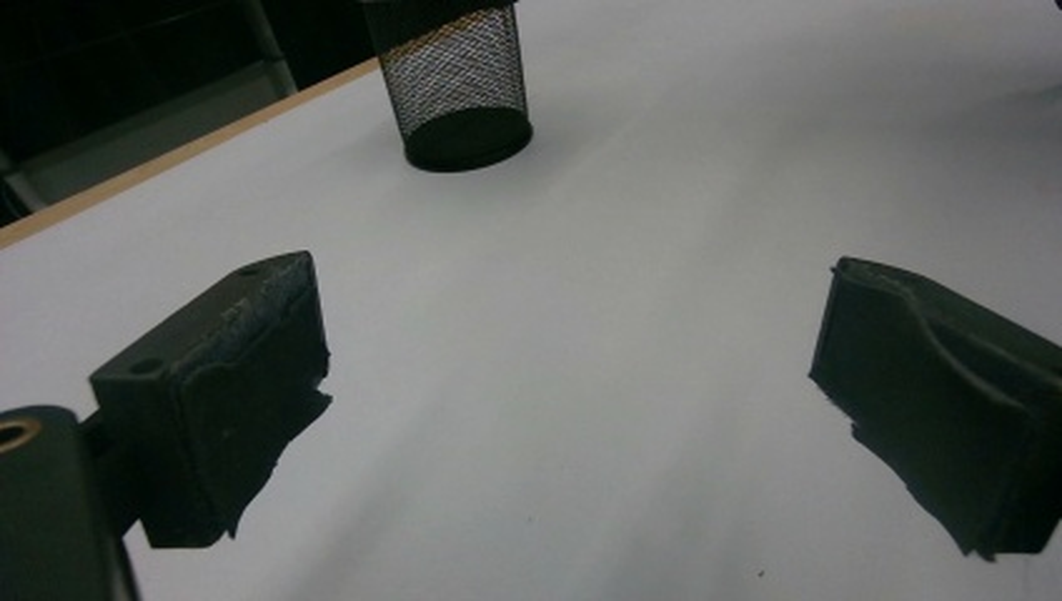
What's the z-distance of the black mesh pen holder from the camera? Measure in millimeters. 294
